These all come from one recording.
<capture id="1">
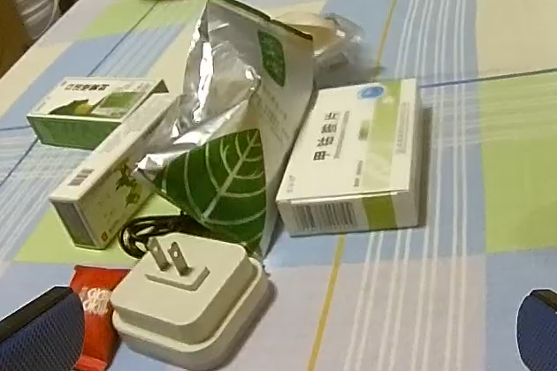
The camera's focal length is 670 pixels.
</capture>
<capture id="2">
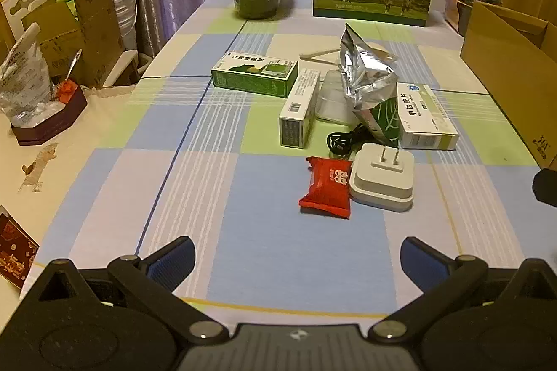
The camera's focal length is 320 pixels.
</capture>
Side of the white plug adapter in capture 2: right.
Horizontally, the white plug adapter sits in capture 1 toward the left.
